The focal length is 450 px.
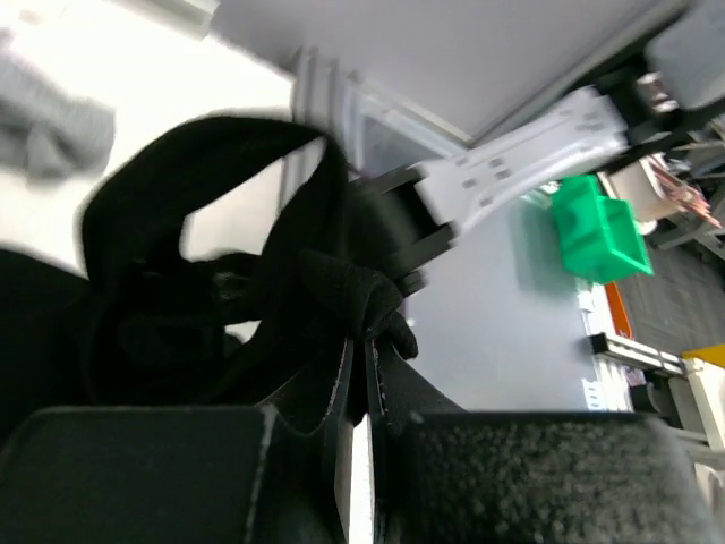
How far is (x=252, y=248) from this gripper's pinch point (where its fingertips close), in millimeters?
272

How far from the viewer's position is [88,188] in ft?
1.104

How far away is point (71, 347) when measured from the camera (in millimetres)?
270

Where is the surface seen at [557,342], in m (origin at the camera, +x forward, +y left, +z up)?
(0.617, -0.269, -0.089)

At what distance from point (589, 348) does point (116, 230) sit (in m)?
0.662

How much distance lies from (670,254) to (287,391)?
12.240 ft

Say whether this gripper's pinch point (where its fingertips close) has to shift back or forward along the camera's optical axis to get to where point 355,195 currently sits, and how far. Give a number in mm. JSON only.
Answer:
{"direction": "forward", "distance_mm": 151}

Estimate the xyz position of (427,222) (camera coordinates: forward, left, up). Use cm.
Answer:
(31.1, -4.4, 3.9)

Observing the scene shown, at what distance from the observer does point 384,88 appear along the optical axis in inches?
23.38

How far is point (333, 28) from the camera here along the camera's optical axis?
51.8cm

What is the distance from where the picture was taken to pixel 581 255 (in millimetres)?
669

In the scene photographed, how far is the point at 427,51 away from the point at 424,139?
0.115m

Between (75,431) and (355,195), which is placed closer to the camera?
(75,431)

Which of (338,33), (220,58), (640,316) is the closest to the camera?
(220,58)

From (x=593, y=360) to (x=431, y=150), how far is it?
0.390 meters

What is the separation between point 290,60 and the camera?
21.72 inches

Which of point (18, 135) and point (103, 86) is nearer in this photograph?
point (18, 135)

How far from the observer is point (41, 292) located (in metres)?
0.271

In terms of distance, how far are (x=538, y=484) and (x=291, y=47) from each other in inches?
23.44

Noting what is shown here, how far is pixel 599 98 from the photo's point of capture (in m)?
0.367

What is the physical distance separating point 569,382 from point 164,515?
0.650 m

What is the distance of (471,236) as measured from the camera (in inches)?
23.34

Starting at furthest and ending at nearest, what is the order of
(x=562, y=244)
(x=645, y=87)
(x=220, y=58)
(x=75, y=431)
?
(x=562, y=244) > (x=220, y=58) > (x=645, y=87) > (x=75, y=431)

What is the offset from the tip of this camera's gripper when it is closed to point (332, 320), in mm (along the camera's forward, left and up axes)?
(-14, 8, 5)

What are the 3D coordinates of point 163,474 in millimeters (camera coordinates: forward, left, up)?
(31, 14, -14)

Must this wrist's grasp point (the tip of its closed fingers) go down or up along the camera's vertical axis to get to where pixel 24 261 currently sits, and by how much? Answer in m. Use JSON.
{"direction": "up", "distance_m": 0.028}

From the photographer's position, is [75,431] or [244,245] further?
[244,245]
